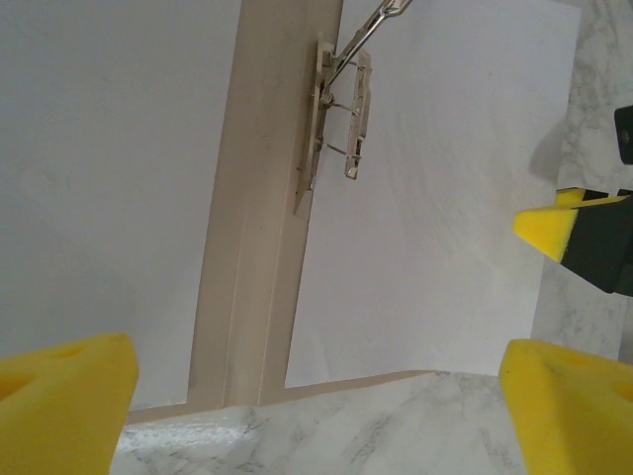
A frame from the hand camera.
Is the plain white sheet at pixel (420, 279) positioned less than 0.5 metres from the arm's fingertips? Reply YES or NO.
Answer:
YES
